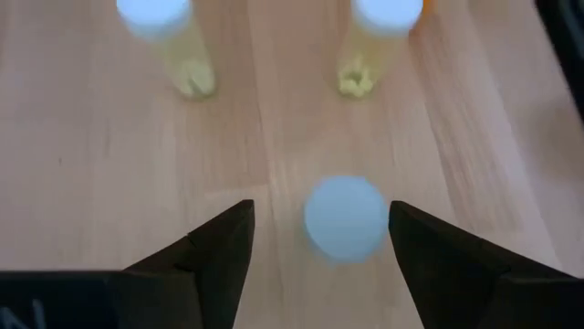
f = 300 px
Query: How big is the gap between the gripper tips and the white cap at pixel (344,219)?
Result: The gap is 0.020 m.
